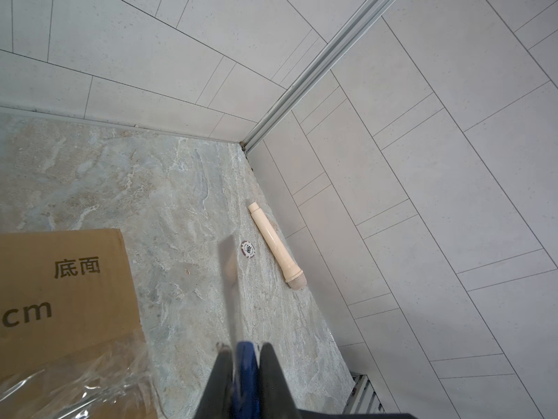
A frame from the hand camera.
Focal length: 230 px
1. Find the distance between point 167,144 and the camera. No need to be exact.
51 cm or so.
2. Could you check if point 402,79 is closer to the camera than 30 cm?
no
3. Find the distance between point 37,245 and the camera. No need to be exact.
It's about 13 cm away.
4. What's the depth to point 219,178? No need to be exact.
Point 219,178 sits about 59 cm away.
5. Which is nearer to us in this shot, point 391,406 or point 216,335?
Point 216,335, I think.
